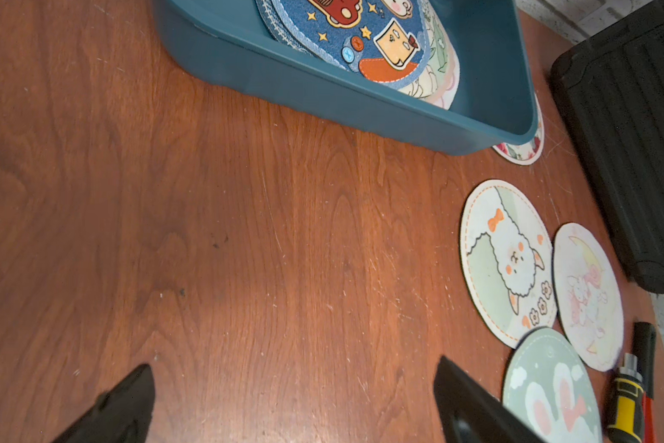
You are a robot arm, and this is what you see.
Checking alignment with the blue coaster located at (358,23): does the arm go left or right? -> right
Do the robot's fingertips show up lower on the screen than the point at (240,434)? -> no
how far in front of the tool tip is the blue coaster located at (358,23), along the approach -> 10.0 in
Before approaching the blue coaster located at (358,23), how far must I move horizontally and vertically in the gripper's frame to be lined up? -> 2.3 in right; 4.4 in up
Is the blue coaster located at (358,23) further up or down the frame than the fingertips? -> up
